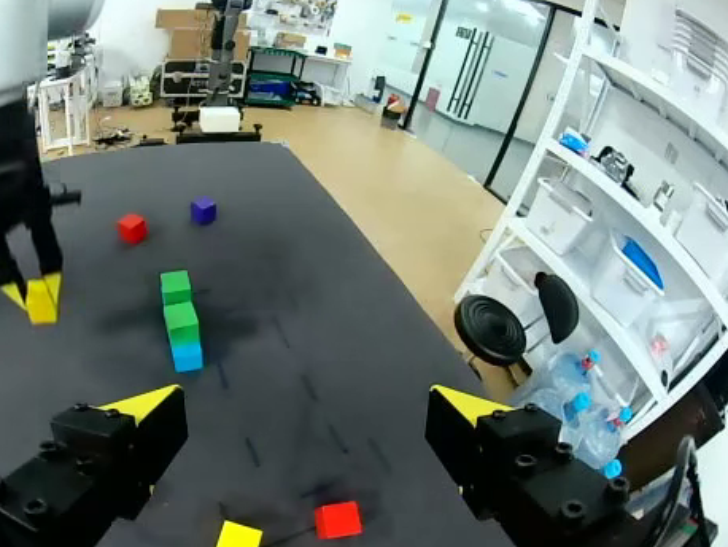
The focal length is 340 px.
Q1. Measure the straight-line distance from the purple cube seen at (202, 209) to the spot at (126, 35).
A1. About 341 cm

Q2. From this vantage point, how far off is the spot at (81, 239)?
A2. About 37 cm

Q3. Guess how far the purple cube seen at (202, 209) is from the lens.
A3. About 47 cm

